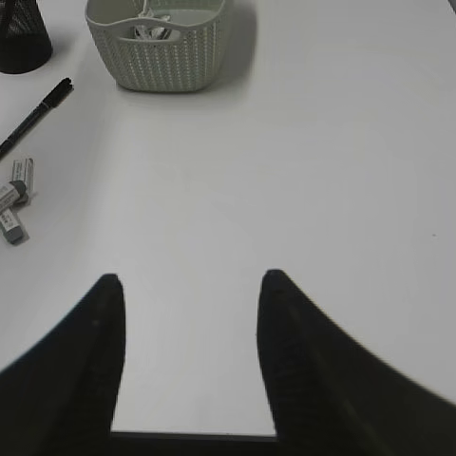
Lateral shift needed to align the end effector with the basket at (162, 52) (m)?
left: 0.023 metres
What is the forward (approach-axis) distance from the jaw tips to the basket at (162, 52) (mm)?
approx. 405 millimetres
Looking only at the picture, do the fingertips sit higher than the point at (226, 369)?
yes
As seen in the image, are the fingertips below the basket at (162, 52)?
yes
